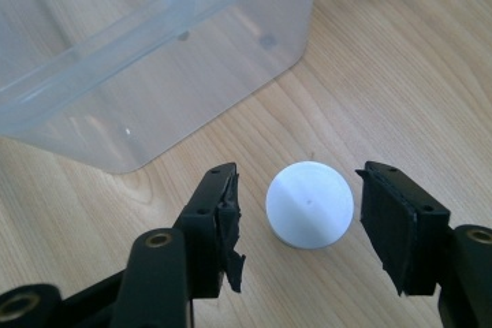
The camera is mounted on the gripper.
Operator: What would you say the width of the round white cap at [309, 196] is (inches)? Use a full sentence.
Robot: A grasp on the round white cap at [309, 196] requires a jaw opening of about 1.5 in.
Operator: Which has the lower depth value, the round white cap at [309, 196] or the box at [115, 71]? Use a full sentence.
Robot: Looking at the round white cap at [309, 196] and the box at [115, 71], what sits nearer the lens is the box.
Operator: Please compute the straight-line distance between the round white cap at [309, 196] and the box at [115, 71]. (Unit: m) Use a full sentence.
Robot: The straight-line distance between the round white cap at [309, 196] and the box at [115, 71] is 0.093 m.
